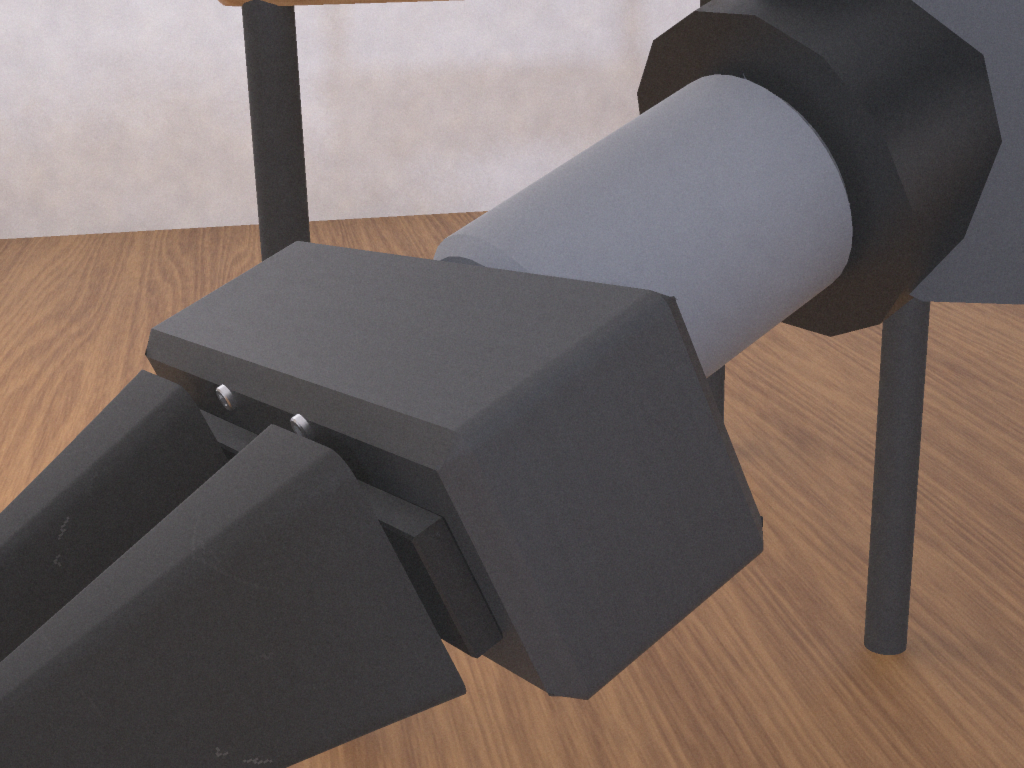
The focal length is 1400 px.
I'd like the distance from the camera to the spot at pixel (495, 476). (in inches)
=> 7.6 inches
Straight-line distance, the spot at pixel (13, 656) to the spot at pixel (600, 481) (inches)?
=> 3.6 inches
From the camera, how far is the spot at pixel (289, 741) (inches)?
=> 8.4 inches
